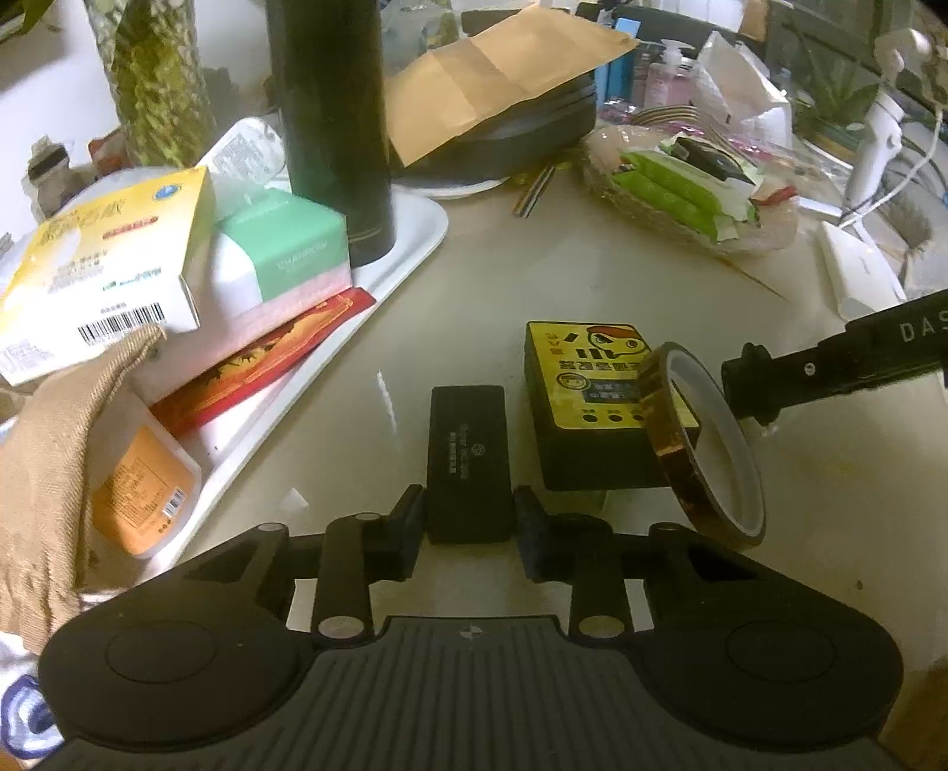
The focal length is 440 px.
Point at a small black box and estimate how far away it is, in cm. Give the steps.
Location: (468, 499)
Edges: (427, 465), (508, 463)
Size in pixels = √((508 - 427)² + (465 - 463)²) = 81 px
Physical size ≈ 2.9 cm
Depth = focal length · physical size / size in pixels = 440 · 2.9 / 81 = 15.8 cm
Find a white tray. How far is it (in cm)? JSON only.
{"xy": [231, 437], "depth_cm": 18.1}
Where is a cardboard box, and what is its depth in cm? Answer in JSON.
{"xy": [119, 263], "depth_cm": 12.8}
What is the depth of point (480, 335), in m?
0.234
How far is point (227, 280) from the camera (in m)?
0.175
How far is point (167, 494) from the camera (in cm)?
13.3
